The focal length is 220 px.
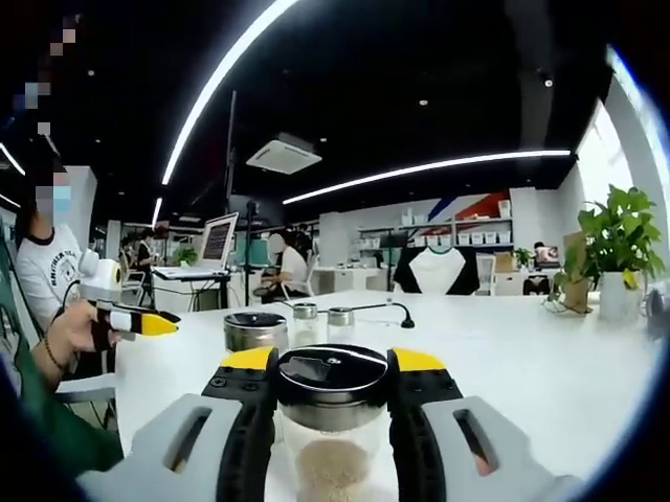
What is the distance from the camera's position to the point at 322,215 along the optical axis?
5.819 meters

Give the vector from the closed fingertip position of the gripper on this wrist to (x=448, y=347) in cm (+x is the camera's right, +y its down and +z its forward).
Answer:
(21.2, 13.2, 22.7)

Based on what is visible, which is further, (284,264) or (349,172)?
(349,172)

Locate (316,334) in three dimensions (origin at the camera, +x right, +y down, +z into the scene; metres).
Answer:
(-0.030, 0.155, 0.391)

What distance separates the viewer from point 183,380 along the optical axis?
0.222m

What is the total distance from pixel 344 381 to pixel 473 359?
335mm

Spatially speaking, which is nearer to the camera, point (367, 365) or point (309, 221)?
point (367, 365)

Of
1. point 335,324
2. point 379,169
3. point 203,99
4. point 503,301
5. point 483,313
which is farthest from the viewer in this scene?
point 379,169

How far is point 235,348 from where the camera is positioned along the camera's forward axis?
14.4cm

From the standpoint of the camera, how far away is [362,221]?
5805 mm

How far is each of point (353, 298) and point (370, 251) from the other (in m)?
4.635

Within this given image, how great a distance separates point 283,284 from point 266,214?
0.758m

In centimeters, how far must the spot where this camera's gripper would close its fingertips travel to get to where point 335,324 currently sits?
22.4

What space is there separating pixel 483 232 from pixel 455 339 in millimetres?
4643

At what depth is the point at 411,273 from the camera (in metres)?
1.145

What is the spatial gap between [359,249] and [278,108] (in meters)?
4.074

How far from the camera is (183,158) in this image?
298.9 cm

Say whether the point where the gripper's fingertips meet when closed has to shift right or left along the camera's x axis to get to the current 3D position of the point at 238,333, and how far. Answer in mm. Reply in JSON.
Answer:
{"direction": "left", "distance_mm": 81}

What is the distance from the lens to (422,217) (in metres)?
5.069

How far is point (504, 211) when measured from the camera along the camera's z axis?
3.585 m

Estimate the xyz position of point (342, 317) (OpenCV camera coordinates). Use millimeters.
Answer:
(16, 107, 343)

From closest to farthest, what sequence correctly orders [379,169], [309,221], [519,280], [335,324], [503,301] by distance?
[335,324] → [503,301] → [519,280] → [379,169] → [309,221]

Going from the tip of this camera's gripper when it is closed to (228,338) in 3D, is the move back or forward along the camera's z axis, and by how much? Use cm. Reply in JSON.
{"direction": "forward", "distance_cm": 2.0}

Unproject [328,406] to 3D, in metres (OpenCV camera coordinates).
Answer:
(-0.002, 0.063, 0.073)

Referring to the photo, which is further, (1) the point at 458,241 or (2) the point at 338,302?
(1) the point at 458,241

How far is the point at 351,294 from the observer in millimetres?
1115

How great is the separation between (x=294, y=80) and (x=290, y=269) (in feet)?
6.818
